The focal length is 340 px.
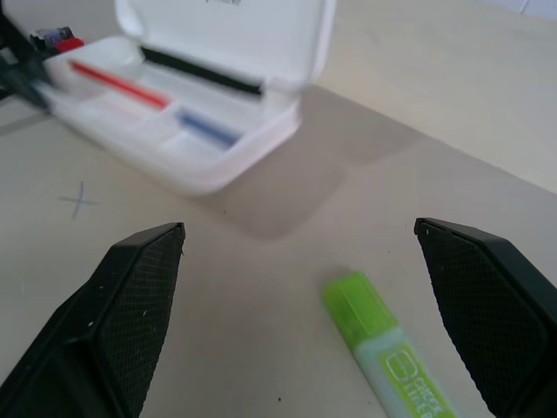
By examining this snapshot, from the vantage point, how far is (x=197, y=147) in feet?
0.800

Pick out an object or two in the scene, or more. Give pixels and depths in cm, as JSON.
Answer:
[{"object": "chunky lime-green marker", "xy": [392, 361], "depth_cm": 15.4}]

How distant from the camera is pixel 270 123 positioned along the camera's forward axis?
22.9 cm

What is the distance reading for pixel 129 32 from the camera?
0.290 metres

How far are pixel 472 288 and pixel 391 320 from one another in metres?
0.099

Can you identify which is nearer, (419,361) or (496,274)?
(496,274)

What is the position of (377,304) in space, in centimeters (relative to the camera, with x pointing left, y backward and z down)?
(-5.1, -17.0, 4.7)

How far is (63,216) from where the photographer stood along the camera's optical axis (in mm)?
210

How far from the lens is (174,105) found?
26.8cm

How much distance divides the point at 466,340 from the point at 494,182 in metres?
0.223

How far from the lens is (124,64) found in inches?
12.00

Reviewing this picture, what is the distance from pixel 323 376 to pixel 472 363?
99mm

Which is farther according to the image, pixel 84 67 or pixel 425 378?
pixel 84 67

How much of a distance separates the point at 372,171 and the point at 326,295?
113 millimetres

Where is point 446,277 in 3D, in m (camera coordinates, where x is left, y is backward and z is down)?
(-0.043, -0.086, 0.017)

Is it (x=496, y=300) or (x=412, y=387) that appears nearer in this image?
(x=496, y=300)

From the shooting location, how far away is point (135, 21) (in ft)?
0.922

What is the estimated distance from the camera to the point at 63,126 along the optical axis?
0.861ft
